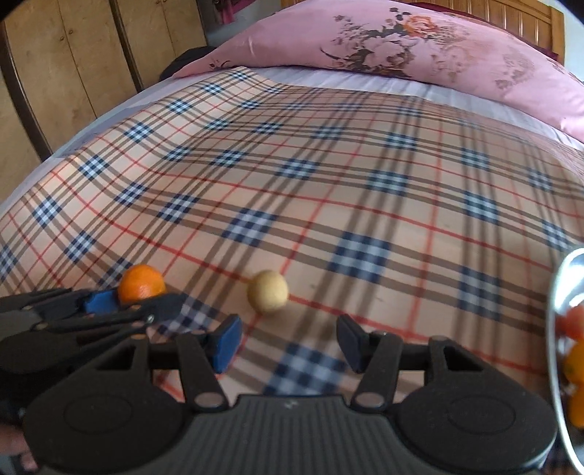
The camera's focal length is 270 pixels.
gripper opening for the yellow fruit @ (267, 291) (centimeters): 2.8
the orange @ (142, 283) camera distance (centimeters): 17.2
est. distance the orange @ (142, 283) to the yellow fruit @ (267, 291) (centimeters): 9.0
